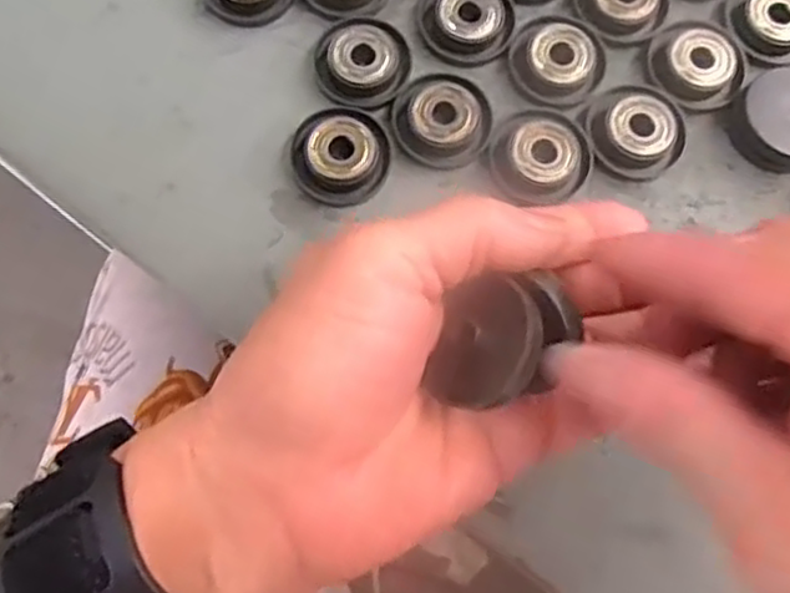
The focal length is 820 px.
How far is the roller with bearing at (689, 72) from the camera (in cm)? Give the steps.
Endpoints: (645, 63), (746, 63)
Real size ≈ 3.5 cm
Size in pixels = 746 - 645 = 101 px
Depth = focal length · real size / size in pixels = 820 · 3.5 / 101 = 28.4 cm
